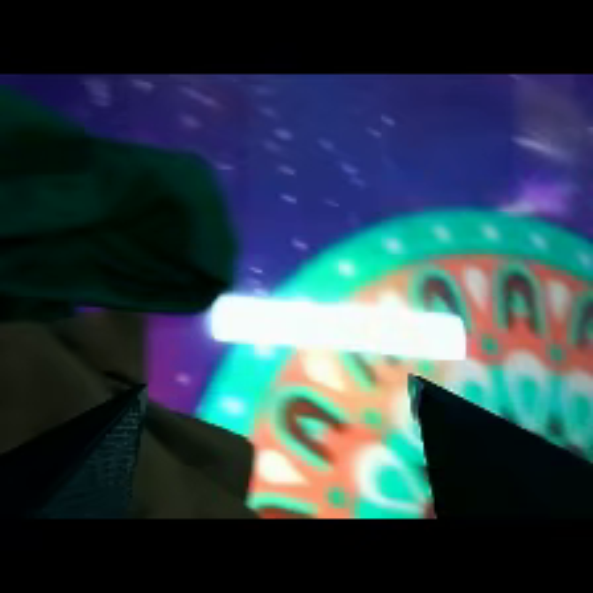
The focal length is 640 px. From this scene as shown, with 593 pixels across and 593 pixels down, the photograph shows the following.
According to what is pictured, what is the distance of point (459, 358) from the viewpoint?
47.8cm

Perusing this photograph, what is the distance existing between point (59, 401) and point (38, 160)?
0.149m

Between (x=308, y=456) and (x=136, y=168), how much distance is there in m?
0.225

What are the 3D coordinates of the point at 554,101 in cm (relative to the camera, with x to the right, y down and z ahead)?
(23.8, -17.6, 54.5)

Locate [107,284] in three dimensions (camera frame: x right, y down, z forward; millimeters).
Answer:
(-109, -14, 409)

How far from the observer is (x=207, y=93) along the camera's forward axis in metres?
0.452

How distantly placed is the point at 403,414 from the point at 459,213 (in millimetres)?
164

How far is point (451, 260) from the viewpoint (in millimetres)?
489

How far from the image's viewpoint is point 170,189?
426mm

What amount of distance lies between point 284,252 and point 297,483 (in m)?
0.159

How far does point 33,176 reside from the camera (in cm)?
39.0

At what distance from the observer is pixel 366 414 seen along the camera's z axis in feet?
1.475

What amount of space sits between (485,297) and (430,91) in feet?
0.561

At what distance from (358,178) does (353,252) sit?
5.8 cm

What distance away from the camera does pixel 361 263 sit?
46.6cm

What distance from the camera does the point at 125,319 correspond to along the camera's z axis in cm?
41.0

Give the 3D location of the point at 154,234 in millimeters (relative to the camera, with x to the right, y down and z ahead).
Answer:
(-80, -48, 420)

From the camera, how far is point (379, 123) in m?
0.490
